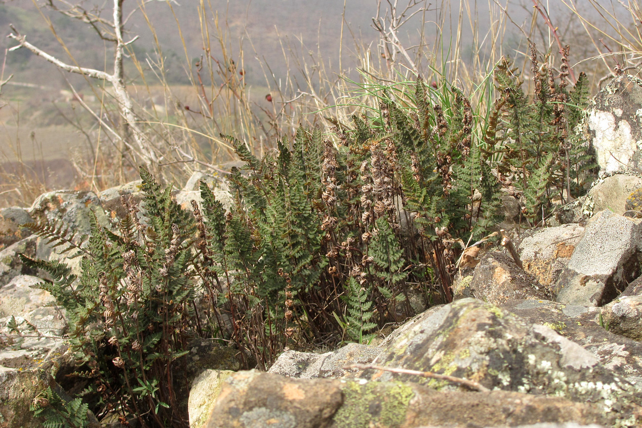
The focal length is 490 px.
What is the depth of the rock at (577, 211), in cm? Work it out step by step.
Opposite edges: (556, 220), (592, 200)
Physical size ≈ 22.2 cm
Size in pixels = √((592 - 556)² + (220 - 200)²) = 41 px
Distance = focal length × physical size / size in pixels = 490 × 22.2 / 41 = 265.3 cm
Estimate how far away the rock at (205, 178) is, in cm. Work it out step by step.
Opposite edges: (186, 184), (222, 182)
Physical size ≈ 32.1 cm
Size in pixels = √((222 - 186)² + (184 - 182)²) = 36 px
Distance = focal length × physical size / size in pixels = 490 × 32.1 / 36 = 436.9 cm
